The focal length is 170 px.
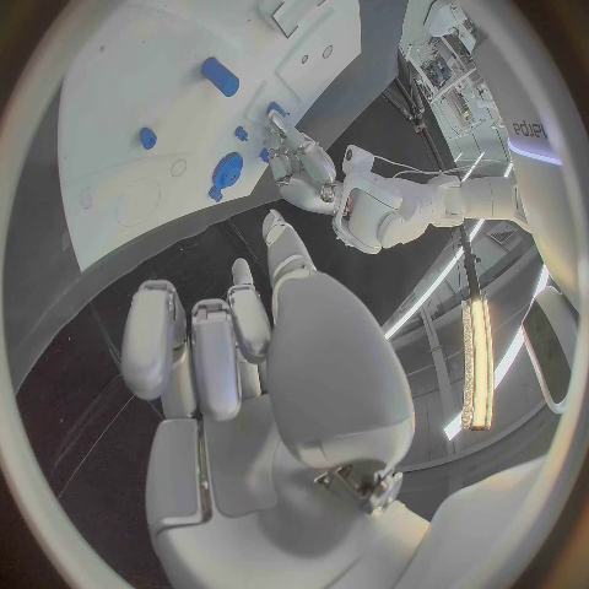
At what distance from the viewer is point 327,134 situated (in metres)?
0.461

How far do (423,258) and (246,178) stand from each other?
137.4 centimetres

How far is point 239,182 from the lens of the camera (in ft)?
1.081

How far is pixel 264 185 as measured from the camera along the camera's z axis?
456 millimetres

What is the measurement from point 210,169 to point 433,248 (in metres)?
1.530

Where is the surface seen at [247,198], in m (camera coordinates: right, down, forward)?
(-0.118, -0.218, 0.432)

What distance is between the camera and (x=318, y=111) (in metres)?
0.301

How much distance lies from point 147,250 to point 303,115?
38.0 cm

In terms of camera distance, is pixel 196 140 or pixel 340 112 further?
pixel 340 112

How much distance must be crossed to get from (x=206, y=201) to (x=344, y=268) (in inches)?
39.13

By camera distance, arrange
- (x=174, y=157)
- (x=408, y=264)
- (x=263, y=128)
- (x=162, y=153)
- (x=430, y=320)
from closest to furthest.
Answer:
(x=162, y=153) < (x=174, y=157) < (x=263, y=128) < (x=408, y=264) < (x=430, y=320)

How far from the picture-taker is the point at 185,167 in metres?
0.173

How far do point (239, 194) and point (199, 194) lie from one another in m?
0.148

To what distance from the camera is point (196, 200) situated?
250mm

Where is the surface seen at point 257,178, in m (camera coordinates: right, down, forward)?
(-0.081, -0.236, 0.380)

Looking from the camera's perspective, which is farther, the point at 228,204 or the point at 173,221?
the point at 228,204

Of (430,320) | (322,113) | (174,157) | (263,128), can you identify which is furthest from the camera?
(430,320)

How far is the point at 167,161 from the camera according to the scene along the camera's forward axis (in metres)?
0.140

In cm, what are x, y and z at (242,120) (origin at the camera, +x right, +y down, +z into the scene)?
(-6.8, -20.3, 18.6)

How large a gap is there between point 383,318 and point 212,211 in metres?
1.321

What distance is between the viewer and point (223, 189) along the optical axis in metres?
0.300

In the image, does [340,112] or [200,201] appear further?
[340,112]

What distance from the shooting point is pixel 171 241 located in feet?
0.885
